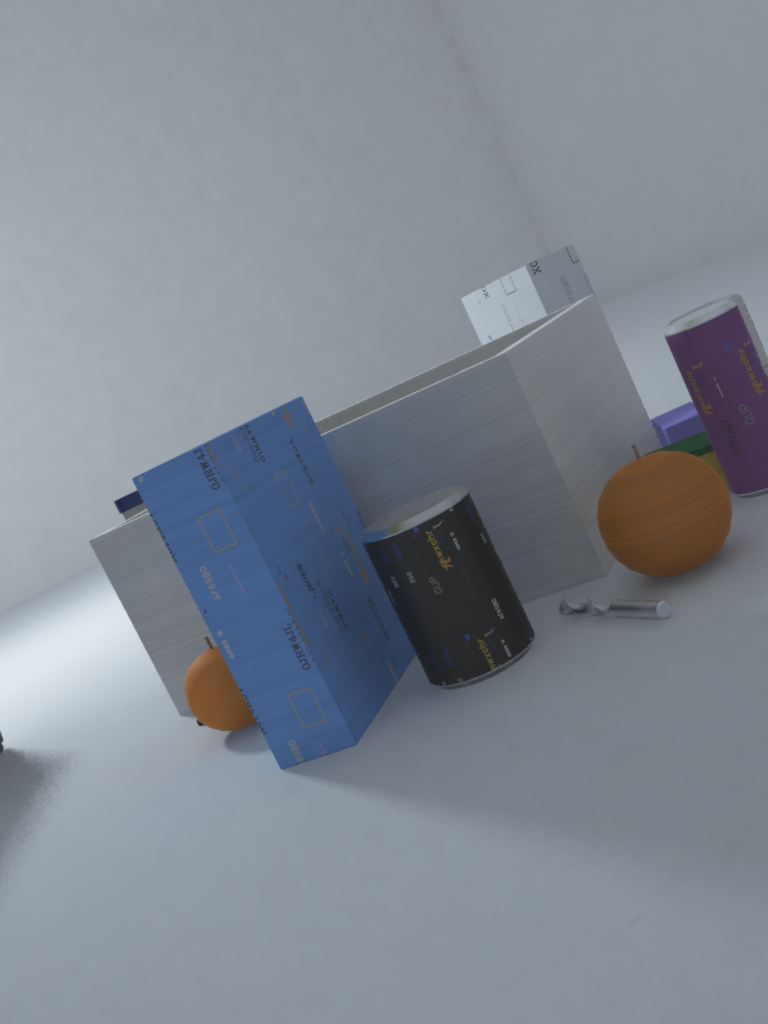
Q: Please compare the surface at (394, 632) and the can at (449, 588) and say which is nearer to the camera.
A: the can at (449, 588)
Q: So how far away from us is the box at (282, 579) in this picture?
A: 65.1 cm
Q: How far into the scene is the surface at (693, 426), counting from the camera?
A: 100.2 cm
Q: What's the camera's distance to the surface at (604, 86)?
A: 375.5 cm
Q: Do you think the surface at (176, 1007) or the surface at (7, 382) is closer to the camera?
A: the surface at (176, 1007)
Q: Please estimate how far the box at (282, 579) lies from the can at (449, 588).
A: 10.0 cm
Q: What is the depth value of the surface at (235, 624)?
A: 65.8 cm
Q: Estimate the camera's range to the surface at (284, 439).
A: 72.4 cm
